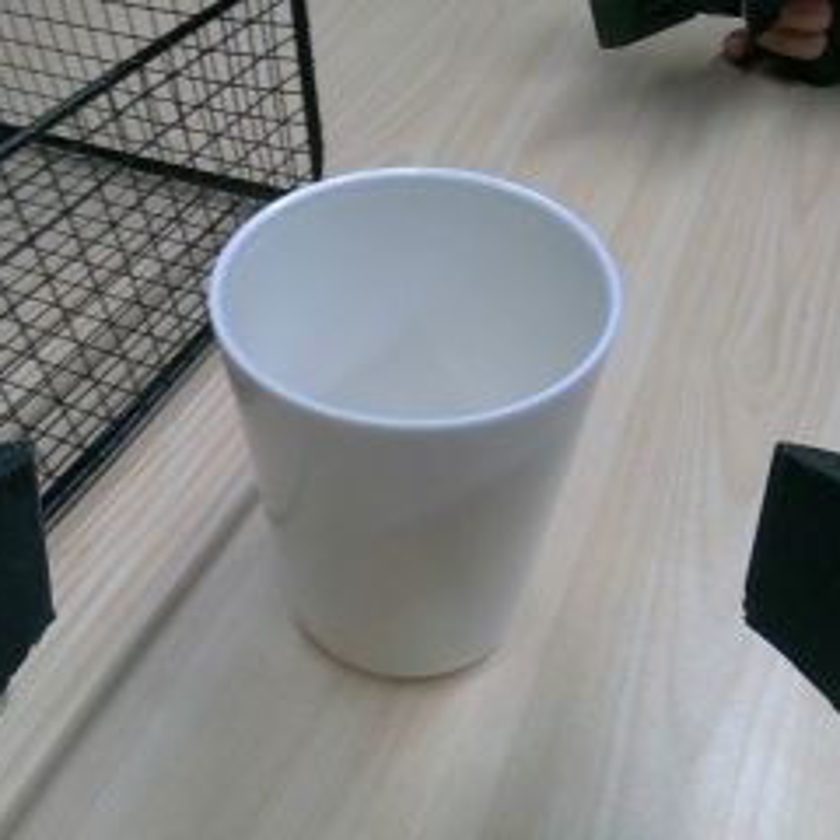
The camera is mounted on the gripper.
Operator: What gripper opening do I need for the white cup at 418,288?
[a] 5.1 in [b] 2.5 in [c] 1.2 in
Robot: [b] 2.5 in
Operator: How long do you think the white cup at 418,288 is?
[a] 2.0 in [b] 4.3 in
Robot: [b] 4.3 in
